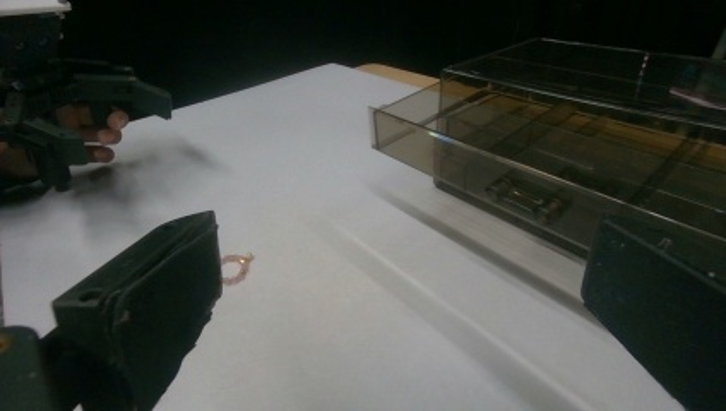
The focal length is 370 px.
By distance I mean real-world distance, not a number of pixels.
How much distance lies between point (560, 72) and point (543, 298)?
209mm

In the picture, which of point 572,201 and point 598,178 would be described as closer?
point 572,201

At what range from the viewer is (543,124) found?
0.764 ft

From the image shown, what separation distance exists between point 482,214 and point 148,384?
0.893 feet

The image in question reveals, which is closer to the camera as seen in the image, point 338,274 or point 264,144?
point 338,274

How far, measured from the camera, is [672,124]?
18.4 centimetres

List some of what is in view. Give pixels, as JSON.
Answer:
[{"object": "ring", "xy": [233, 266]}]

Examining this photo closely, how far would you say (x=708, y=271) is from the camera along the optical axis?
64mm

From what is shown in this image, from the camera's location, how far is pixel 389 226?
0.966 ft

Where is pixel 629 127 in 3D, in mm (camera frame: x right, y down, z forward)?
(144, -42, 199)

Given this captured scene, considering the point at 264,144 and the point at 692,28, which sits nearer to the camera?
the point at 264,144

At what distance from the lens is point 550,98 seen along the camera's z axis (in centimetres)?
22.4

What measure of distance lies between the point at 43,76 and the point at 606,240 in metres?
0.396

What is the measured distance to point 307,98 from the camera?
543 millimetres

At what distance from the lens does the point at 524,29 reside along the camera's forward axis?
55.53 inches

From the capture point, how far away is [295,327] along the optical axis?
222 mm

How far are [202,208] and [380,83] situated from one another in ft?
1.167

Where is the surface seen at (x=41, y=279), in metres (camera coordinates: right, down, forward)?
(-0.234, 0.055, 0.270)
